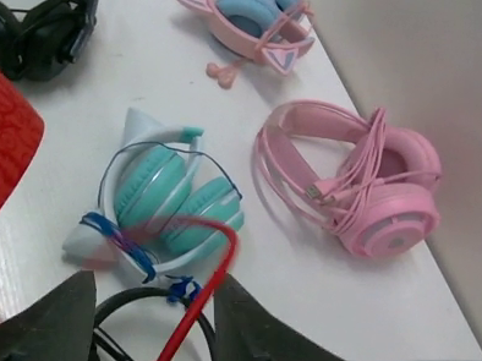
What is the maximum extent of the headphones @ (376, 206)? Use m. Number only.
0.219

